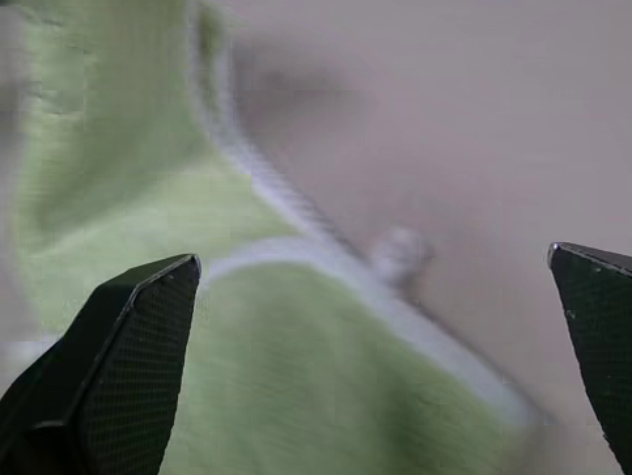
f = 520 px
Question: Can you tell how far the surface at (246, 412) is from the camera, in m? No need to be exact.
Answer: 0.16 meters from the camera.

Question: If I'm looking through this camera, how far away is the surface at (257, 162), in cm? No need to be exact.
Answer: That's 27 centimeters.

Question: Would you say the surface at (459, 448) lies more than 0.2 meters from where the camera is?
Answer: no

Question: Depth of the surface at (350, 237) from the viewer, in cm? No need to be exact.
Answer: 22 centimeters or so.

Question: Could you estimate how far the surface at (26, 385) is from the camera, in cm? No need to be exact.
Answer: It's 6 centimeters away.

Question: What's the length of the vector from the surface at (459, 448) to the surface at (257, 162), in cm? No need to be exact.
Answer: Roughly 17 centimeters.

